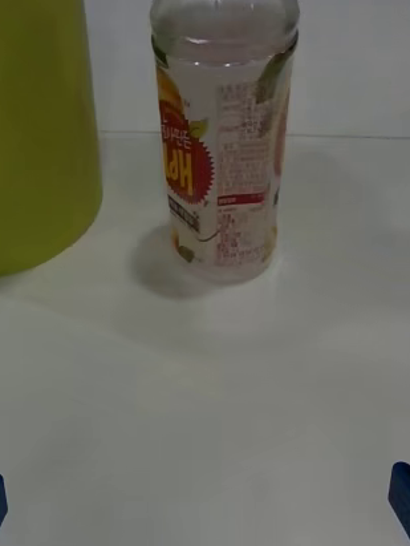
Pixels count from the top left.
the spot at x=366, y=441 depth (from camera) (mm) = 253
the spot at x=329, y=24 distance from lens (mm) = 595
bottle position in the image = x=223, y=106
